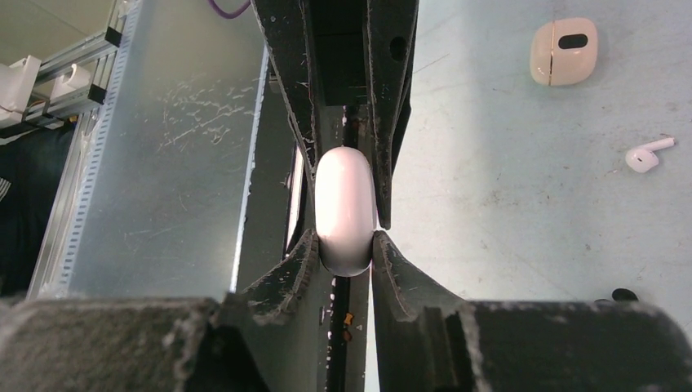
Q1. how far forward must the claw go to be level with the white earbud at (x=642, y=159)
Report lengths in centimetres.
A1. 8.6 centimetres.

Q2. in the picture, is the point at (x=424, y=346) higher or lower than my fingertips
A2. Lower.

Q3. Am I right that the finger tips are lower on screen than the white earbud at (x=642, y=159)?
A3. Yes.

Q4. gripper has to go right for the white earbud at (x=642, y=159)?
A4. Yes.

